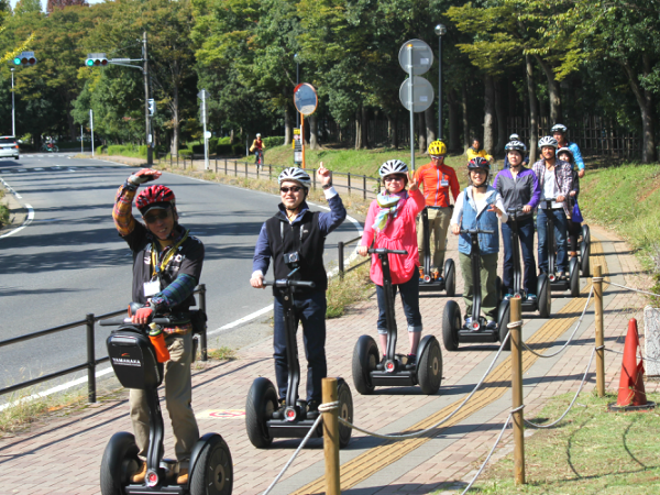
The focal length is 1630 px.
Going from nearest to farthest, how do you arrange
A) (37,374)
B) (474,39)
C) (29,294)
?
(37,374), (29,294), (474,39)

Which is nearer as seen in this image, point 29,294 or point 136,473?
point 136,473

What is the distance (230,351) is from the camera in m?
18.8

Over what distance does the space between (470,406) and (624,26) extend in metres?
38.6

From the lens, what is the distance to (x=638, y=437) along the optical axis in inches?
459

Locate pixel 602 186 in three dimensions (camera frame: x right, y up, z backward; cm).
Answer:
(858, 192, -5154)

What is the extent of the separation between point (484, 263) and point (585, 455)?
6.71 meters

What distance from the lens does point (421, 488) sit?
9948mm

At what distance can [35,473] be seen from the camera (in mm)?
11367

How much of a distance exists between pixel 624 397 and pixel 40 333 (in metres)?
5.15

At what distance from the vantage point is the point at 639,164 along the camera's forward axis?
56106 mm

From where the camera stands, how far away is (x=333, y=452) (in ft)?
23.2

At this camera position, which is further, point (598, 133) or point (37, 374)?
point (598, 133)

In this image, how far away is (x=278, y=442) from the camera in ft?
39.7

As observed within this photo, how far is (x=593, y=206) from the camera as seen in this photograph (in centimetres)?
4709

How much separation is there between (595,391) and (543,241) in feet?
29.5

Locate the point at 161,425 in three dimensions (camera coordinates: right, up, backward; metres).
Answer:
(-0.95, -1.00, -9.21)

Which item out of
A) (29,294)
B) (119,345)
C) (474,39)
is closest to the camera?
(119,345)

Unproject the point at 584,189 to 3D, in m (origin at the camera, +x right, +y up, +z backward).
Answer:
(8.44, 1.91, -54.22)

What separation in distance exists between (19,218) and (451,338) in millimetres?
36669

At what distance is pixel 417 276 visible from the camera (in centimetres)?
1476

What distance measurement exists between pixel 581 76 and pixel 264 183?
52.8 ft

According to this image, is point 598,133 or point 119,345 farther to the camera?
point 598,133
